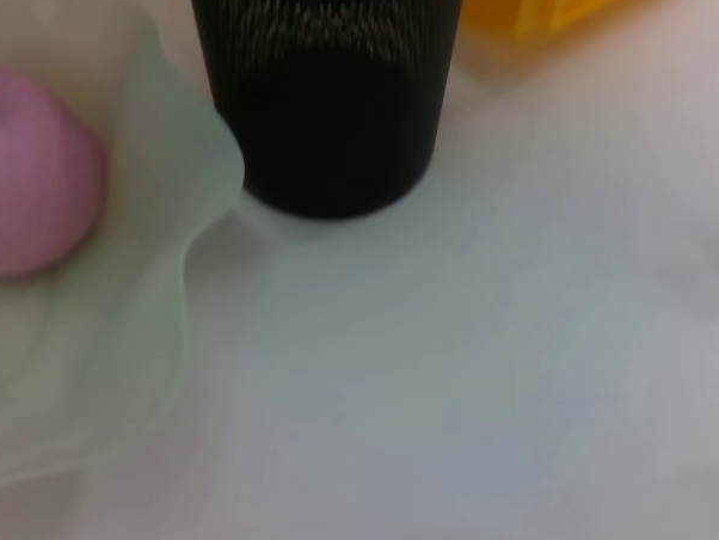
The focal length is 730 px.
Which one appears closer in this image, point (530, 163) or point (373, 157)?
point (373, 157)

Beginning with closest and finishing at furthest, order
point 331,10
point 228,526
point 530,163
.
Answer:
point 331,10 → point 228,526 → point 530,163

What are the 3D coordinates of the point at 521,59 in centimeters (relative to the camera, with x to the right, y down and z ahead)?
(6.6, -8.6, 30.0)

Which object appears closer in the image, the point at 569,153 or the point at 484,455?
the point at 484,455

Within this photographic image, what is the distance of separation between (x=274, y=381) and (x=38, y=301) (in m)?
0.079

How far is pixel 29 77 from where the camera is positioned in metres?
0.244

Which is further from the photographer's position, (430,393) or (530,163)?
(530,163)

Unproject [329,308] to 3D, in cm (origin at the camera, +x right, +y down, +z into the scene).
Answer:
(-1.0, 1.3, 24.3)

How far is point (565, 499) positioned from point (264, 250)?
0.412 feet

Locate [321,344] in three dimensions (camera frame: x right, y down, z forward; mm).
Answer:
(-12, 24, 236)

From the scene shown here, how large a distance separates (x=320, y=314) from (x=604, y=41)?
0.171 m

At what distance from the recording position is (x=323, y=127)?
0.720ft

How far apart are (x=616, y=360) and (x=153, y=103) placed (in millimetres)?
167

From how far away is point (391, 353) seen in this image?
0.772 feet

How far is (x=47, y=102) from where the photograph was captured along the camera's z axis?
0.221m

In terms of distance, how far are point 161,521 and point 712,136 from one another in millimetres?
239

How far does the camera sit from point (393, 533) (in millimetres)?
209

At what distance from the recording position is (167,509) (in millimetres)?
211

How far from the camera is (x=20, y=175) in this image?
0.685 ft

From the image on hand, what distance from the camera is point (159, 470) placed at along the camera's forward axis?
0.216 meters

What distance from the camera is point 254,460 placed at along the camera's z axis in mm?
218

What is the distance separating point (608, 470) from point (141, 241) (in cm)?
15.6

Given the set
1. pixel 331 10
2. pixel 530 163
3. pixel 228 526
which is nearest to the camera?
pixel 331 10
